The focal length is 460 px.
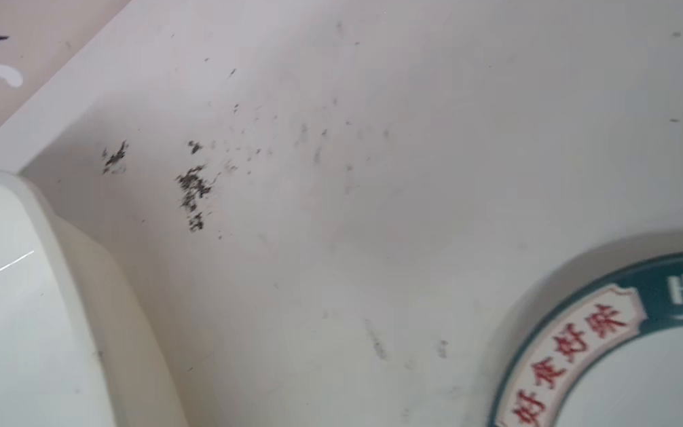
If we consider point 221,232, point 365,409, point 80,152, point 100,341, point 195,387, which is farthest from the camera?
point 80,152

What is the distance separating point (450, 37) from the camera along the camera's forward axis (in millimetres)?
277

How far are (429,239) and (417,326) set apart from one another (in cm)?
4.3

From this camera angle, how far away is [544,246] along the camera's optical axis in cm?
22.8

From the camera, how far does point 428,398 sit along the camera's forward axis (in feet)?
0.727

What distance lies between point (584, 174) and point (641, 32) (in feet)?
0.245

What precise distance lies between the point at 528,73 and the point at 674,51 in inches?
2.46

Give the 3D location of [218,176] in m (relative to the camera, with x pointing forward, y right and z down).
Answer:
(0.304, -0.085, -0.024)

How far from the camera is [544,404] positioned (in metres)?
0.203

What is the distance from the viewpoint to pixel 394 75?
283 millimetres

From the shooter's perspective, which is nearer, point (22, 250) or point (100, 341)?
point (100, 341)

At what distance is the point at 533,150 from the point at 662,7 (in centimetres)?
8.9

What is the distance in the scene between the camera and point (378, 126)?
0.904 feet

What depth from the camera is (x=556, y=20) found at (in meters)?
0.258

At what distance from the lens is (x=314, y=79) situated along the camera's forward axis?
302 millimetres

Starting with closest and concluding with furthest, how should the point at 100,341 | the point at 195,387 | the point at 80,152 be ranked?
the point at 100,341, the point at 195,387, the point at 80,152

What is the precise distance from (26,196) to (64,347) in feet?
0.397

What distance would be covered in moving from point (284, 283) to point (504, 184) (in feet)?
0.419

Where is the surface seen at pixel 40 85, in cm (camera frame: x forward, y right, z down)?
(42.8, -30.3, -12.1)

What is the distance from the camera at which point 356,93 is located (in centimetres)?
28.8

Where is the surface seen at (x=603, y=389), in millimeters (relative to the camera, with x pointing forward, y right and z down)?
(205, 108, 69)

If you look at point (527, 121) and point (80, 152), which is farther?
point (80, 152)
